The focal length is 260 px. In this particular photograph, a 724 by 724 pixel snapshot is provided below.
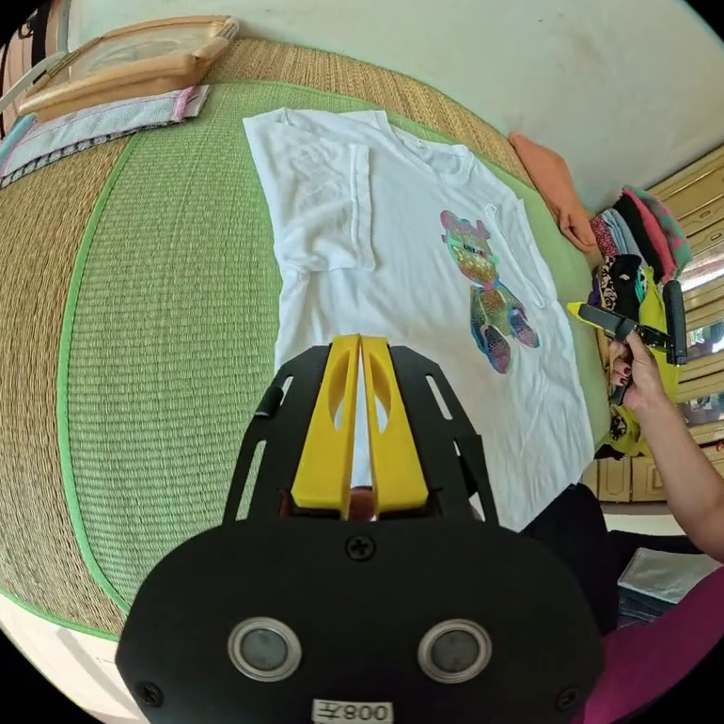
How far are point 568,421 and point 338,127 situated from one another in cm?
65.8

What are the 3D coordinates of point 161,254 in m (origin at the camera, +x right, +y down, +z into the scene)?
(-0.195, -0.102, 0.199)

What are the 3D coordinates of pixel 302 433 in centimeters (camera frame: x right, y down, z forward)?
(-1.8, 2.2, 7.8)

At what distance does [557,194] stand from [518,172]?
135mm

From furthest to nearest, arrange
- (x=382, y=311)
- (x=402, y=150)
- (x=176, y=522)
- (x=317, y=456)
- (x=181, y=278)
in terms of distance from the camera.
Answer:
(x=402, y=150) > (x=382, y=311) > (x=181, y=278) > (x=176, y=522) > (x=317, y=456)

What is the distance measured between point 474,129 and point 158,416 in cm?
92.2

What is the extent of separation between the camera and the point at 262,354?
0.23 metres

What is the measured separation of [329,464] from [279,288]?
0.22 m

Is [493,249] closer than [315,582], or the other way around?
[315,582]

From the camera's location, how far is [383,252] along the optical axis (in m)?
0.30

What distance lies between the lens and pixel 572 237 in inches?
24.03

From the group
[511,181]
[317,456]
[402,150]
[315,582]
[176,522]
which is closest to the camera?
[315,582]

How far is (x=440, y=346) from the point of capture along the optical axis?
1.026 ft

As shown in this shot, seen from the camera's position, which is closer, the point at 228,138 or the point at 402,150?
the point at 228,138

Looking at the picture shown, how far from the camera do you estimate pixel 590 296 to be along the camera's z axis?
592 millimetres

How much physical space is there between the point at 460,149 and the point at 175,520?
2.434ft

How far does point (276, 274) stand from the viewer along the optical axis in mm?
249

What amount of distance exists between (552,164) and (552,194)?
18.2cm

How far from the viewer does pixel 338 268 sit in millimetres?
271

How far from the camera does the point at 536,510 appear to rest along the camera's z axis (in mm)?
341

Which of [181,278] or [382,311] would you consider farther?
[382,311]

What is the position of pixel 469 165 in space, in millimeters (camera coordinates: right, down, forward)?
(227, -406, 432)

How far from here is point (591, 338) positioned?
55.3 centimetres
